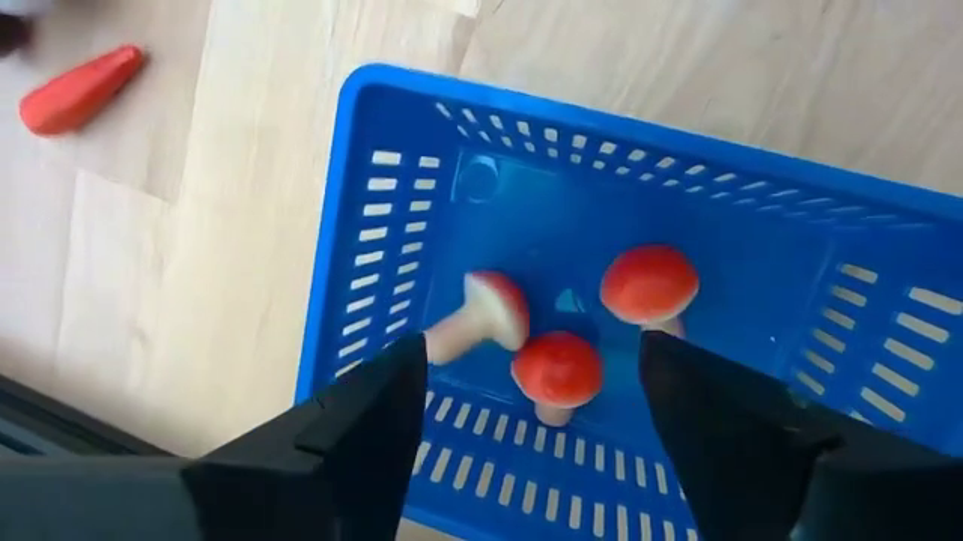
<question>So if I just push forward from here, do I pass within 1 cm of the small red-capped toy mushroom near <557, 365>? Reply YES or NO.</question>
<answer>NO.</answer>
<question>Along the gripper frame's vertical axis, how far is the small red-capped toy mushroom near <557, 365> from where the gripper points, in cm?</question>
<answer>Down: 2.1 cm.</answer>
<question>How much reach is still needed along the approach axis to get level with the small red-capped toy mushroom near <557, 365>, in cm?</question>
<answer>About 3.3 cm.</answer>
